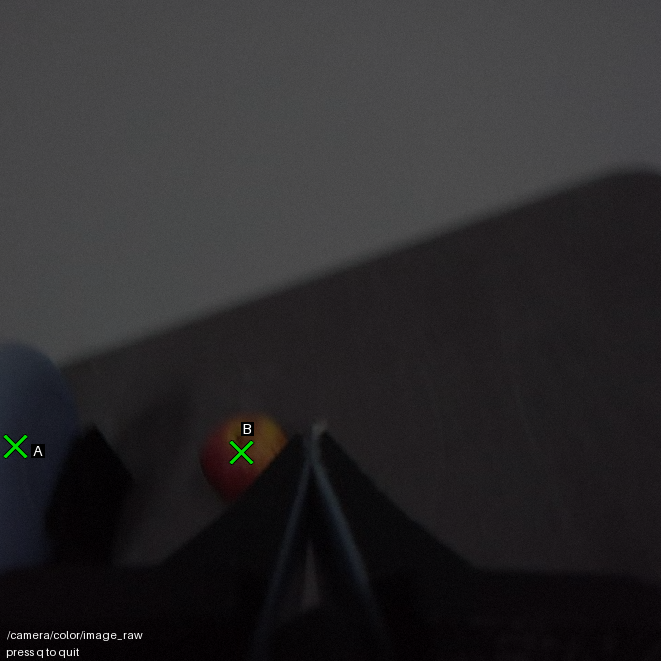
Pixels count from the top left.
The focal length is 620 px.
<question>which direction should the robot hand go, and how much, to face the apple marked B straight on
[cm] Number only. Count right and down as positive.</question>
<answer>[-5.6, 19.7]</answer>
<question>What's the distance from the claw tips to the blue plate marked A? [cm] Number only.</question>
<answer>38.2</answer>
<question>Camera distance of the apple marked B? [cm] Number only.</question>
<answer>49.1</answer>
